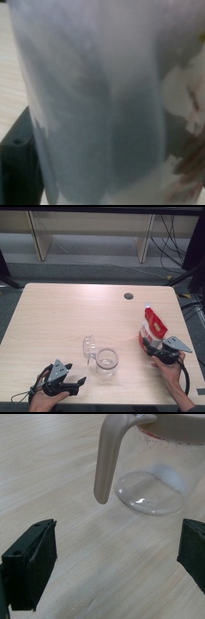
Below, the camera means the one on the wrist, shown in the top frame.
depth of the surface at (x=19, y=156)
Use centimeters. Around 6.9 cm.
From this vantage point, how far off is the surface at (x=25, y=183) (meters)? Estimated at 0.071 m.
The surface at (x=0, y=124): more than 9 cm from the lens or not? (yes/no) yes
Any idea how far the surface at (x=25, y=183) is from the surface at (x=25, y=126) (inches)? They're about 0.7 in apart.
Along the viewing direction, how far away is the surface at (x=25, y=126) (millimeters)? About 79 mm from the camera.
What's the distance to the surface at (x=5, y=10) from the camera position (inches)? 20.7 in.
